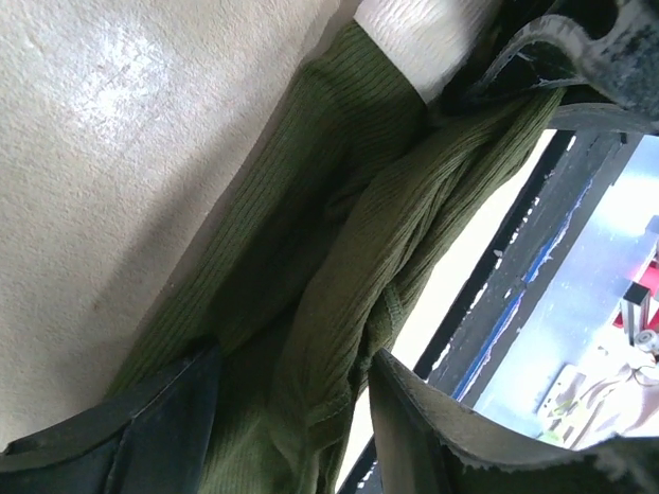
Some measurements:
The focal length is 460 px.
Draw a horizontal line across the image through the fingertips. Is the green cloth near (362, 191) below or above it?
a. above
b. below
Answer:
a. above
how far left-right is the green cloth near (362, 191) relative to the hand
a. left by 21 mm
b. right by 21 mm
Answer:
b. right by 21 mm
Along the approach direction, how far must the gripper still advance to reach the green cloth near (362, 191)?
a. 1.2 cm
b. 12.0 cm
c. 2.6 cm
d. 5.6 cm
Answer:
c. 2.6 cm
